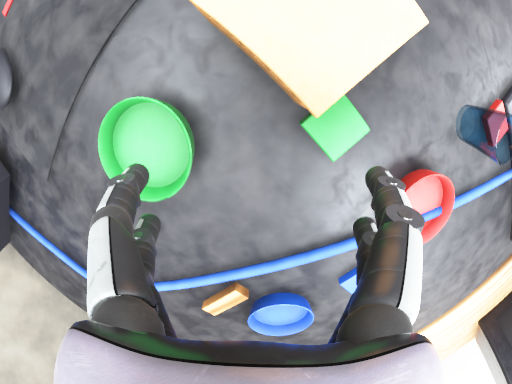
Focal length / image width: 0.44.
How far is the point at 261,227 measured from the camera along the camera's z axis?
0.885 ft

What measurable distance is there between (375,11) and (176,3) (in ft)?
0.579

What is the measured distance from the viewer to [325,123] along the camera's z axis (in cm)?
19.7

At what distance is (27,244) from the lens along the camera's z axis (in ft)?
1.066

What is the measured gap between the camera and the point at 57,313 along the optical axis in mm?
387

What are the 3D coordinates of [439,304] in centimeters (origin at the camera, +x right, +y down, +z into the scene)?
(46.7, 28.6, 38.7)

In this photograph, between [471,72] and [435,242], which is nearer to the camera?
[471,72]

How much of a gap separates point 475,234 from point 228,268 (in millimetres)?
464

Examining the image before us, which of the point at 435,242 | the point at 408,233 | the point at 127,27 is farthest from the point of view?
the point at 435,242

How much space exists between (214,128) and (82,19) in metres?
0.214

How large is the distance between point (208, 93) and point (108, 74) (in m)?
0.120

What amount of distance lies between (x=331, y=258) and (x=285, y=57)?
0.856 feet

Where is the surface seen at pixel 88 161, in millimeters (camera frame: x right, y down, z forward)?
(-215, -39, 232)

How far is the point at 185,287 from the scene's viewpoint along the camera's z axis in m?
0.308

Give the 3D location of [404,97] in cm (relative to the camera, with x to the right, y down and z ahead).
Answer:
(16.0, -10.2, 19.1)

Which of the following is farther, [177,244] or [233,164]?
[177,244]

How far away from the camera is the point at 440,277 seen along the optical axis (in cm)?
33.1

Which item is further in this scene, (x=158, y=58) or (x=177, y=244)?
(x=177, y=244)

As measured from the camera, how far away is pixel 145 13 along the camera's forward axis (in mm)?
156

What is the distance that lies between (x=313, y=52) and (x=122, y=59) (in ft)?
0.629

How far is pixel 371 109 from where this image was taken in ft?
0.658

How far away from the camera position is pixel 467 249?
0.978ft

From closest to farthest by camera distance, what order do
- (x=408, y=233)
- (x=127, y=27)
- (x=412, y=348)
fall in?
(x=412, y=348), (x=408, y=233), (x=127, y=27)
